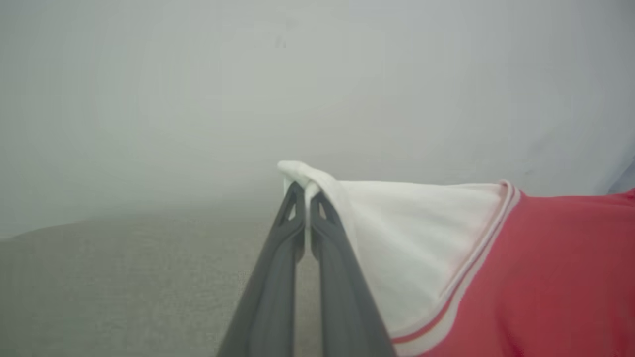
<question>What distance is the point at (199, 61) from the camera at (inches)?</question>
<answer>15.8 in</answer>
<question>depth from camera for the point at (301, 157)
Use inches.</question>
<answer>19.9 in</answer>
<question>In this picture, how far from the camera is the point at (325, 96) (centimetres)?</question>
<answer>45.6 cm</answer>
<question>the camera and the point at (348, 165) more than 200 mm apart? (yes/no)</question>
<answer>yes</answer>
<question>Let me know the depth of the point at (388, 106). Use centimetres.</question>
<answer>48.3 cm</answer>
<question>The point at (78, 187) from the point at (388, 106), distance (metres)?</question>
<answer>0.648 m</answer>
